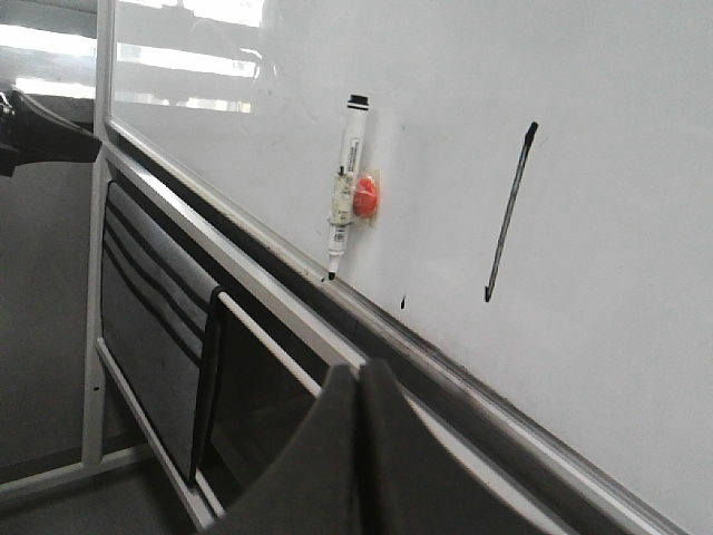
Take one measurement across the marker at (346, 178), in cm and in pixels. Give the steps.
Physical size ≈ 13.3 cm
Edges: (332, 279), (358, 96)
Apparent size = √((358 − 332)² + (279 − 96)²) = 185 px
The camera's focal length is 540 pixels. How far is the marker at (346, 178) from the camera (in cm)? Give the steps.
Depth = focal length × physical size / apparent size = 540 × 13.3 / 185 = 38.8 cm
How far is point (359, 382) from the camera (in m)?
0.101
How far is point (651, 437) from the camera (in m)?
0.258
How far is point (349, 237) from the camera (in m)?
0.422
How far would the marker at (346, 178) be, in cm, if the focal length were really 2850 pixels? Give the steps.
Depth = focal length × physical size / apparent size = 2850 × 13.3 / 185 = 204.9 cm
